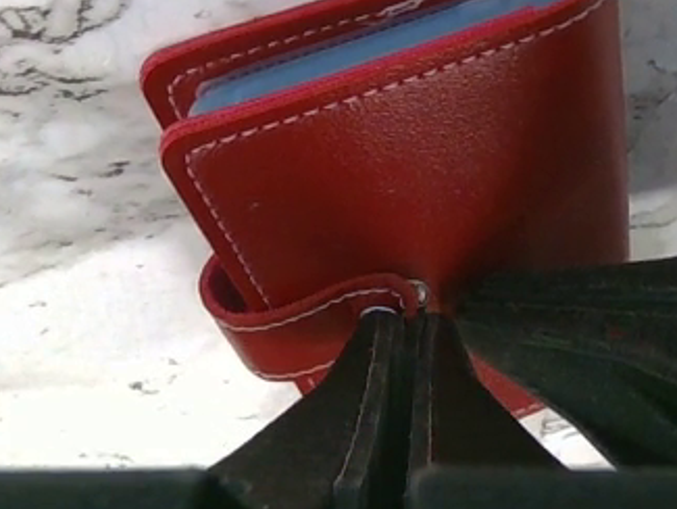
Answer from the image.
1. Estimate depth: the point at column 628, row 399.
130 mm
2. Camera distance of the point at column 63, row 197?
148 mm
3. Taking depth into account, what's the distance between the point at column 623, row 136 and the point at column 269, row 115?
68 mm
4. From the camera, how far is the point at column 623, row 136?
145 mm
